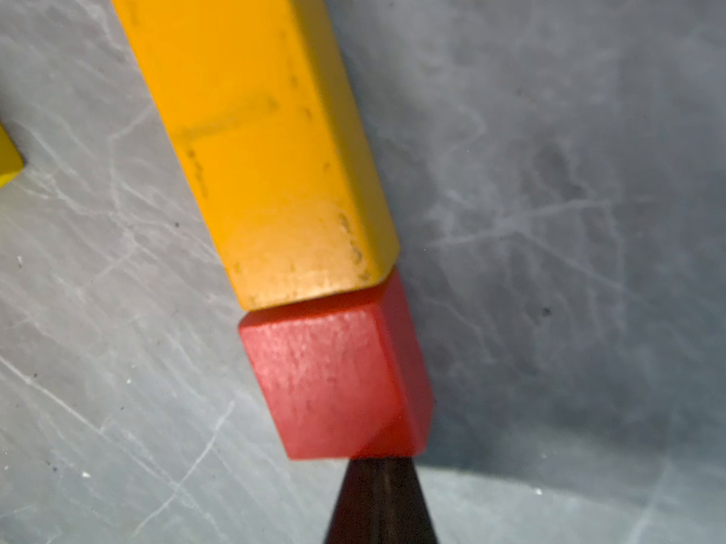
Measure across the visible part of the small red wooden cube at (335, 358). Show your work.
Real span ≈ 3.1 cm
Edge pixels: (318, 299), (364, 457)
Span in pixels = √((364 - 318)² + (457 - 299)²) = 165 px
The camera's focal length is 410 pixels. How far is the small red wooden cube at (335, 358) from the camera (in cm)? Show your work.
Distance from the camera = focal length · real span / span in pixels = 410 · 3.1 / 165 = 7.7 cm
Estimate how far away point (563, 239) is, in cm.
7.3
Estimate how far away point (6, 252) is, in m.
0.108
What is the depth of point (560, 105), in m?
0.067
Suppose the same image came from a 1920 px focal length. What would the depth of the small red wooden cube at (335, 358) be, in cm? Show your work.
Distance from the camera = focal length · real span / span in pixels = 1920 · 3.1 / 165 = 36.1 cm
